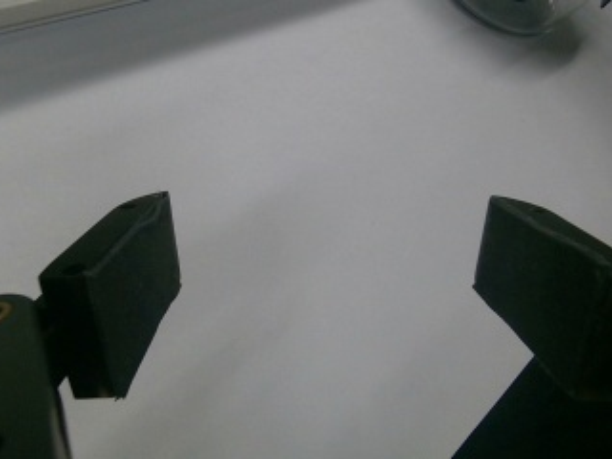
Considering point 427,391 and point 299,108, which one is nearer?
point 427,391

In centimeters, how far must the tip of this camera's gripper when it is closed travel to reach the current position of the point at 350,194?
13.0

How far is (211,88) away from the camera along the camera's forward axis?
0.238 metres

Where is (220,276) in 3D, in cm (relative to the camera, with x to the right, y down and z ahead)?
(-3.9, 2.2, 19.1)

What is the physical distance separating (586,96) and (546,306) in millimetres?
358

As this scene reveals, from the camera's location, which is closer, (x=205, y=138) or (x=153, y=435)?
(x=153, y=435)

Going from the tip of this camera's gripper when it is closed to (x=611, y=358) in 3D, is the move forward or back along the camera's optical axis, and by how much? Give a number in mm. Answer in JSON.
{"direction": "back", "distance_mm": 32}

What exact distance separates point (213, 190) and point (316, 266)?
0.212ft

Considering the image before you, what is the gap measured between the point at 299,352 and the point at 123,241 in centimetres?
12.3

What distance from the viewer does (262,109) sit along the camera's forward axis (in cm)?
24.3

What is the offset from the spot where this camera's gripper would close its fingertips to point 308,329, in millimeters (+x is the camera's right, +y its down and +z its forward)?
(-2, 51, 84)

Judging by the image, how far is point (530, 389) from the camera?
210 millimetres

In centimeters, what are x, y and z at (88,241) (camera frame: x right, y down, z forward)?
(-4.2, 0.2, 7.9)

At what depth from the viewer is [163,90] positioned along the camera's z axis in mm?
226

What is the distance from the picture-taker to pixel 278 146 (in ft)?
0.768

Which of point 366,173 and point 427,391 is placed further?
point 366,173

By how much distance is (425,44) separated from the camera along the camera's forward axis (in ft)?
1.053

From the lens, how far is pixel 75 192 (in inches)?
7.36

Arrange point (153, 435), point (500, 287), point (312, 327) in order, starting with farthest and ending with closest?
point (312, 327)
point (153, 435)
point (500, 287)

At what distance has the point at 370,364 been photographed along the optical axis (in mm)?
194

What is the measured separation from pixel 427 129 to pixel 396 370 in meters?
0.162

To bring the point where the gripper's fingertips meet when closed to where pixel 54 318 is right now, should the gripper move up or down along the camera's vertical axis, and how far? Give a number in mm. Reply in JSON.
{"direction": "down", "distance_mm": 20}

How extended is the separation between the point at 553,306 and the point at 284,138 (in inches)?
7.09

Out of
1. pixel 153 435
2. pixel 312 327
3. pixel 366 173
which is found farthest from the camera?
pixel 366 173

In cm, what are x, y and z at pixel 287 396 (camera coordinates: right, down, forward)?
(-0.8, 7.1, 17.6)

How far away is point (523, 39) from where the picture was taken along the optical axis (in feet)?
1.213

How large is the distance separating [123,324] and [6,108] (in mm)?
175
